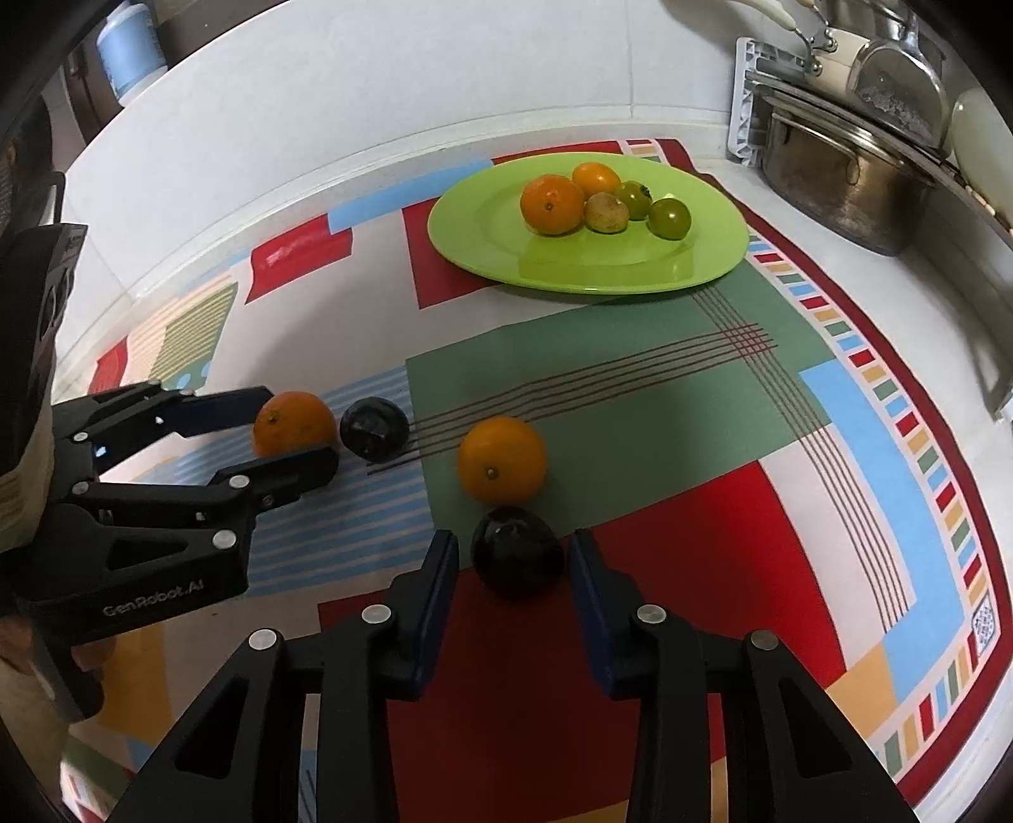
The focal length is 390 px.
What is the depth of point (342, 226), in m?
0.283
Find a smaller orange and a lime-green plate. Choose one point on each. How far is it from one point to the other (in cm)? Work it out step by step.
Smaller orange: pixel (501, 458), depth: about 12.0 cm
Lime-green plate: pixel (480, 247), depth: about 21.7 cm
Gap across the image: about 12.2 cm
Depth gap = 21.7 - 12.0 = 9.7 cm
Straight-line distance = sqrt(gap across the image^2 + depth gap^2) = sqrt(12.2^2 + 9.7^2) = 15.6 cm
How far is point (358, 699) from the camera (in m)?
0.052
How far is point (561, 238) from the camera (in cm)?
22.7
